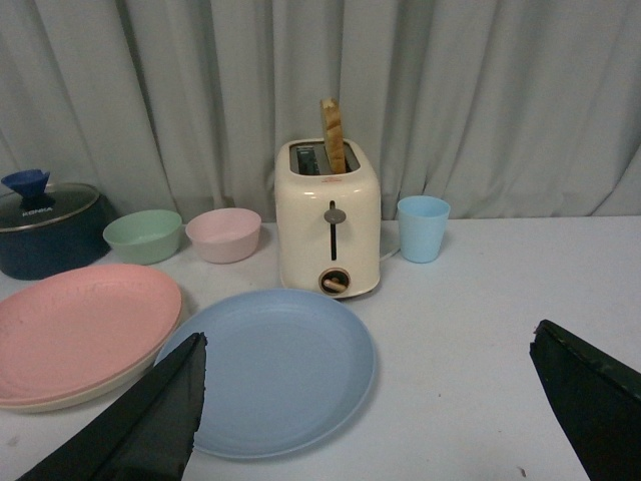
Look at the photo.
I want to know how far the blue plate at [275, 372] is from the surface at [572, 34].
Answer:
about 59.8 cm
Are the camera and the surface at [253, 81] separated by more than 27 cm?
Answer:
yes
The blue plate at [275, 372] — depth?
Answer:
about 42.2 cm
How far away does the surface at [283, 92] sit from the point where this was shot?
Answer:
about 57.7 cm
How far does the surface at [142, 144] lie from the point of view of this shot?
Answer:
about 62.8 cm
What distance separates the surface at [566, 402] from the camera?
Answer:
about 8.7 cm
